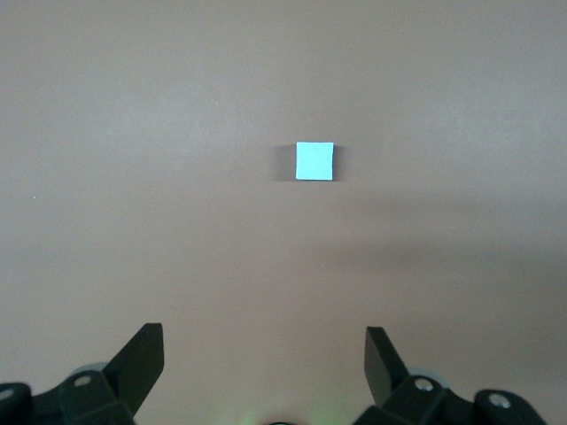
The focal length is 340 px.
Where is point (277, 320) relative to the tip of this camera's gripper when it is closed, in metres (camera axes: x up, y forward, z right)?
(-0.139, 0.495, -0.006)

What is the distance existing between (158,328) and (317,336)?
555 millimetres

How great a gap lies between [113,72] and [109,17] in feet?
0.294

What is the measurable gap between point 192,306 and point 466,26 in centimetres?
69.4

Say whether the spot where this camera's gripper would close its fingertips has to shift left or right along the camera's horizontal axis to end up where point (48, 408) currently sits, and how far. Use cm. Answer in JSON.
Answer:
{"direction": "left", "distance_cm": 5.9}

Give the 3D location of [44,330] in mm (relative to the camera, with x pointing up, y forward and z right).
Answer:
(-228, 677, -481)

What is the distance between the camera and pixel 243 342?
66.9cm

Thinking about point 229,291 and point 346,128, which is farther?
point 229,291

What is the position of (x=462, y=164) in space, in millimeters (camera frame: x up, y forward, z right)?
(92, 602, 310)

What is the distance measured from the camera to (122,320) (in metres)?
0.669

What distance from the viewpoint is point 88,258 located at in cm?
65.2

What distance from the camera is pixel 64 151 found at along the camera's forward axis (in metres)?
0.622

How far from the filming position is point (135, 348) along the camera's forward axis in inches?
5.00

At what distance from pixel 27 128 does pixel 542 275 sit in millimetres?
980

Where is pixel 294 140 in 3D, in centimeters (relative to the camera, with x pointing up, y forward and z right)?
(13.4, 60.6, 1.5)

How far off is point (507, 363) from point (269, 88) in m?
0.682

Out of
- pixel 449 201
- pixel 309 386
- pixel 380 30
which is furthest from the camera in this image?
pixel 309 386

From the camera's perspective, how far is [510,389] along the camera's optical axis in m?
0.662

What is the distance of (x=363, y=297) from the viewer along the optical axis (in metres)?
0.646

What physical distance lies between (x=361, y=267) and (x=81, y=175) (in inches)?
21.35

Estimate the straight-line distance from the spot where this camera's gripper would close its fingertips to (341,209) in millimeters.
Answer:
477

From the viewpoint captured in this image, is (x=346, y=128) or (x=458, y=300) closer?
(x=346, y=128)

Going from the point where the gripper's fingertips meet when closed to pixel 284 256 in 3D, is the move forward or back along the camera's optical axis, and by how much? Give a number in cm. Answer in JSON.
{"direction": "forward", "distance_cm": 47.5}

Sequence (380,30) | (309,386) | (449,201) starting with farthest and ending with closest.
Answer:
1. (309,386)
2. (449,201)
3. (380,30)

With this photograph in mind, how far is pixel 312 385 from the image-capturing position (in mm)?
679

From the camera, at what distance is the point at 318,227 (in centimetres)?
62.8

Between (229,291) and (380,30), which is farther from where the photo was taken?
(229,291)
